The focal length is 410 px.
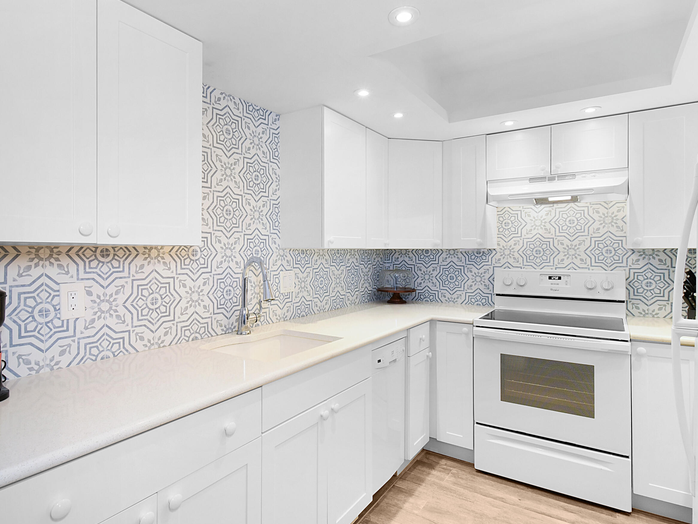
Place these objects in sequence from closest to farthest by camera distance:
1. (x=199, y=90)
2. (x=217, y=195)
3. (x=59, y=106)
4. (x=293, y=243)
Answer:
(x=59, y=106)
(x=199, y=90)
(x=217, y=195)
(x=293, y=243)

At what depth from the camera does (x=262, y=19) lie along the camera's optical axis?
1.46 metres

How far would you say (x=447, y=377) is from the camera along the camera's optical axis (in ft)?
8.94

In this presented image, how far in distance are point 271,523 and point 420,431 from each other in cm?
142

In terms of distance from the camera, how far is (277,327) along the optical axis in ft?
7.53

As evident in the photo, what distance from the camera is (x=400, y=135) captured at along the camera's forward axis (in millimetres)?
3022

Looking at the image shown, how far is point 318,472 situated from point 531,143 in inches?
94.3

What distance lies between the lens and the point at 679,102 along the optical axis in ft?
7.88

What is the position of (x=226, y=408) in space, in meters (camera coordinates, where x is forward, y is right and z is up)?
(1.24, -0.38, -0.45)

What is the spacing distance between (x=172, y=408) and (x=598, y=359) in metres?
2.16

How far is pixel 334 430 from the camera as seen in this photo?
177 centimetres

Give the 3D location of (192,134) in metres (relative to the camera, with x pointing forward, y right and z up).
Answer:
(1.55, -0.61, 0.49)

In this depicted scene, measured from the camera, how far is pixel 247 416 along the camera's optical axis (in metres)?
1.32

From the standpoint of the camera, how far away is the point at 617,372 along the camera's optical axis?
7.37 ft

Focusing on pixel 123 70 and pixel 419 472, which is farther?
pixel 419 472

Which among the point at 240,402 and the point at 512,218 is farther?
the point at 512,218

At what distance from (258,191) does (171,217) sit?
0.88 m

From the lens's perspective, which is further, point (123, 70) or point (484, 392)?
point (484, 392)

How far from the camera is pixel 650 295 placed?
277 centimetres

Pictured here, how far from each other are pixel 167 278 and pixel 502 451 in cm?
214

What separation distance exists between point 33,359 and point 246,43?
1393 millimetres

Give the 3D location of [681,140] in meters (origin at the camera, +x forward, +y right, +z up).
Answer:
(2.42, 1.84, 0.68)

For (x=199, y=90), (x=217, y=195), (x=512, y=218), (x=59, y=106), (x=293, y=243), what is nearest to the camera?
(x=59, y=106)
